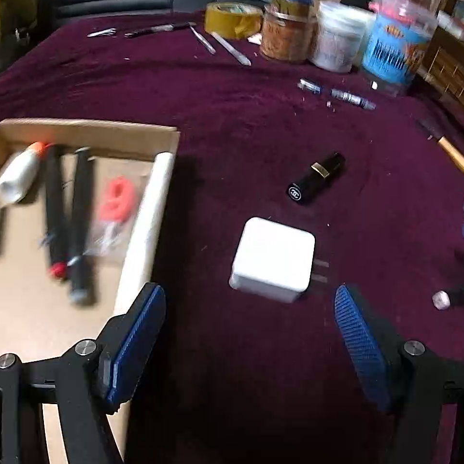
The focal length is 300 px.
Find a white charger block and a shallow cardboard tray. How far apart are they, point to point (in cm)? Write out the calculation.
White charger block: pixel (274, 257), depth ≈ 18.2 cm
Shallow cardboard tray: pixel (8, 296), depth ≈ 15.3 cm
Gap in the image plane ≈ 18.9 cm
Depth gap = 18.2 - 15.3 = 2.9 cm
Straight-line distance = √(gap in the image plane² + depth gap²) = √(18.9² + 2.9²) = 19.1 cm
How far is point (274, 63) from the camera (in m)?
0.41
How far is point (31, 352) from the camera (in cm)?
13.6
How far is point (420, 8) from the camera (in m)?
0.31
